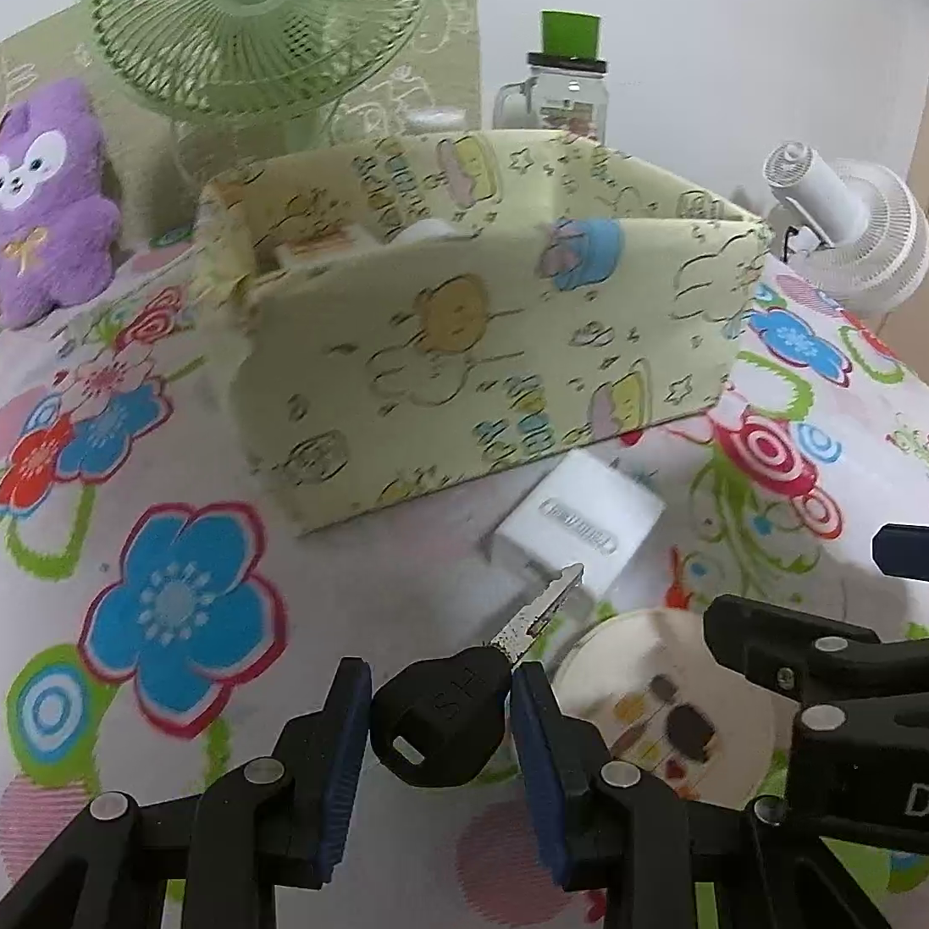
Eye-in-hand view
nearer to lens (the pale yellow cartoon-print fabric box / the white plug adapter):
The pale yellow cartoon-print fabric box.
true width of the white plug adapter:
0.039 metres.
